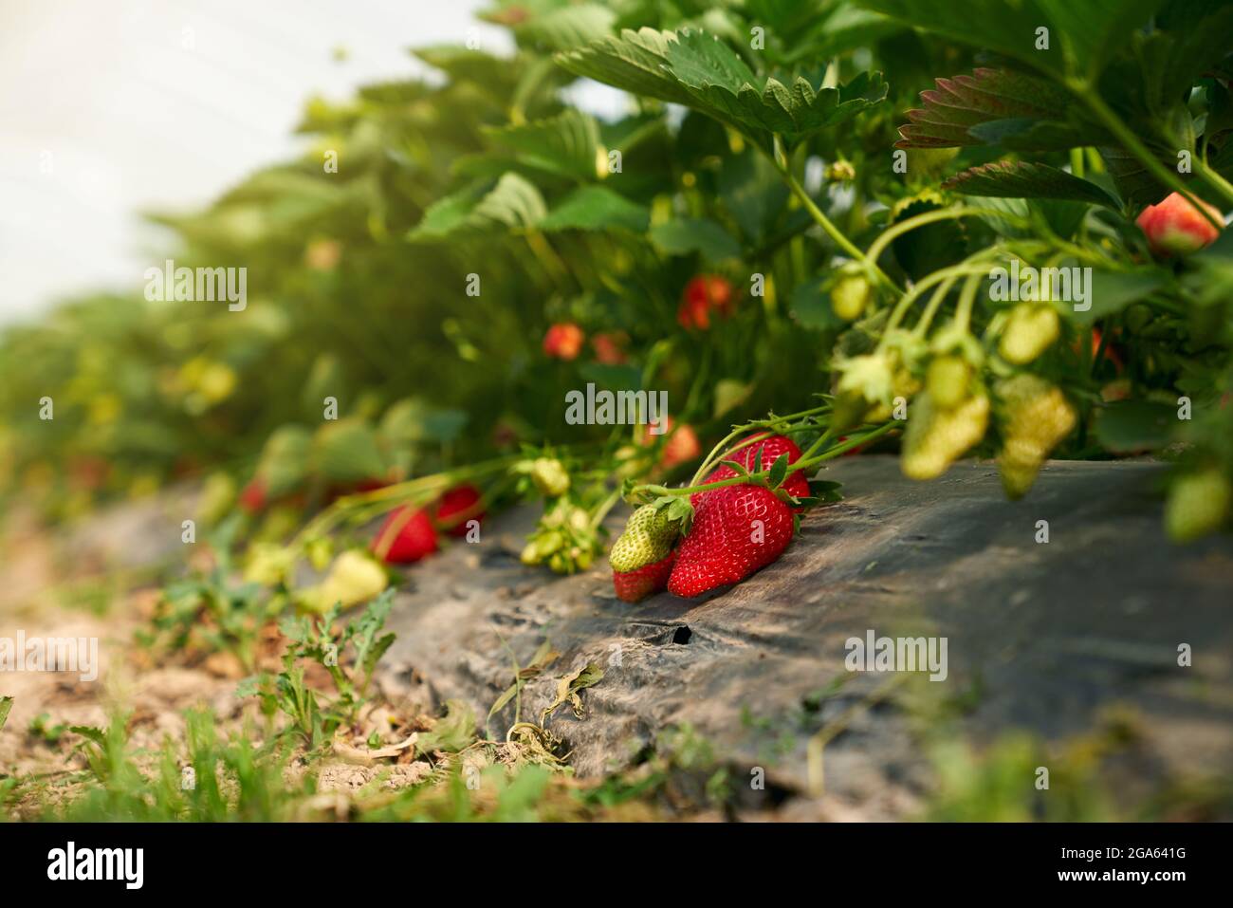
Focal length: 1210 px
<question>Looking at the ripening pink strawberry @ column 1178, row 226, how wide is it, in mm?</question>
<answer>24 millimetres.</answer>
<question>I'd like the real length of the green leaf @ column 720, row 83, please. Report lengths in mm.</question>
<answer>93 millimetres.</answer>
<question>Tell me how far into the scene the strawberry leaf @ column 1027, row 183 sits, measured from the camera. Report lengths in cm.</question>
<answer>32.8 centimetres.</answer>
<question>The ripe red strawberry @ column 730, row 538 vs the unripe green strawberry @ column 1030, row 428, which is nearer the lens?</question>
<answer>The unripe green strawberry.</answer>
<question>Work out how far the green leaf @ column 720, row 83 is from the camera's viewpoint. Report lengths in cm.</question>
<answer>33.6 centimetres.</answer>
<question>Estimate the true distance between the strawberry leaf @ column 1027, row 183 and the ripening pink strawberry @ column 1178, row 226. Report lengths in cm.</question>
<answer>4.9 centimetres.</answer>
